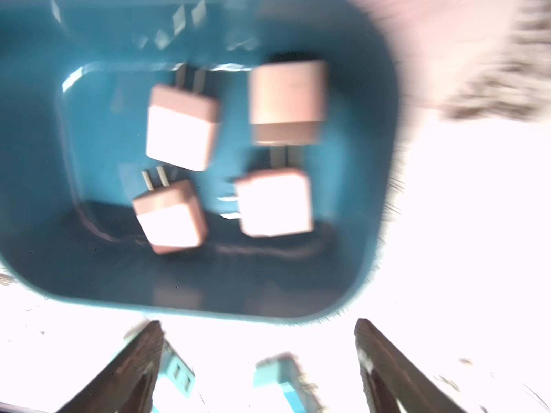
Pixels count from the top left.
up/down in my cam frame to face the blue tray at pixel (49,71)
up
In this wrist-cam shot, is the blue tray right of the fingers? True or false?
False
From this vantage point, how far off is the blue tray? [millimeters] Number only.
164
